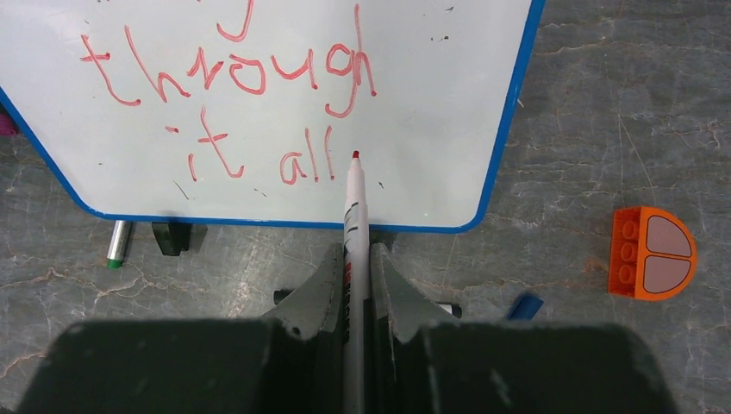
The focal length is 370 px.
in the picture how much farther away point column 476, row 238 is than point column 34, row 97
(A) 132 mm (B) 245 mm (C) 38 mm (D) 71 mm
D
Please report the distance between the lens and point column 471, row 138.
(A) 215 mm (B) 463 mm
A
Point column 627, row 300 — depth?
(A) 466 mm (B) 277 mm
B
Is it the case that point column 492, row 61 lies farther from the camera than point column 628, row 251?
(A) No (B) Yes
A
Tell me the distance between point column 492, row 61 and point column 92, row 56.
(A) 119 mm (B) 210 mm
B
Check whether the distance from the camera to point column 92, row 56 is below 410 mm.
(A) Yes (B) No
A
